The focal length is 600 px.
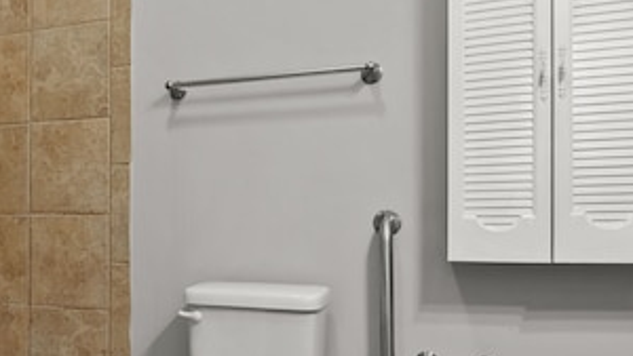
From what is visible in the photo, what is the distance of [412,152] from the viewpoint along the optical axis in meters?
1.81

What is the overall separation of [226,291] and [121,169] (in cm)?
58

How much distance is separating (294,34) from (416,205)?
622 millimetres

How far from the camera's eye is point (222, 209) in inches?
74.2

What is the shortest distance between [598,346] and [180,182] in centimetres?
124

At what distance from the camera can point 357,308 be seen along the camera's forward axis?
1.81 metres

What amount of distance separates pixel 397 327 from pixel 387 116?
0.60m

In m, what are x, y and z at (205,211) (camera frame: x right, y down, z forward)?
(-0.36, 0.11, 1.89)

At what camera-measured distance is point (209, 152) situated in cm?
190

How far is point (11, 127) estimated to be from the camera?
1.98 metres

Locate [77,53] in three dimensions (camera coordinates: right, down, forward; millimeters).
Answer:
(-819, -431, 1966)

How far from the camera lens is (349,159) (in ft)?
6.01

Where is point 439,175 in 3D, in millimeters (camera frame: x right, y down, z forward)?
(322, -1, 1792)

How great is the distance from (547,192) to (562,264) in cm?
23

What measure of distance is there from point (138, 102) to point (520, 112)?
3.67ft

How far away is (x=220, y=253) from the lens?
6.15 ft

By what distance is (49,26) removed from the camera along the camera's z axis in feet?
6.51

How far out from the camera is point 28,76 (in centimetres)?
198
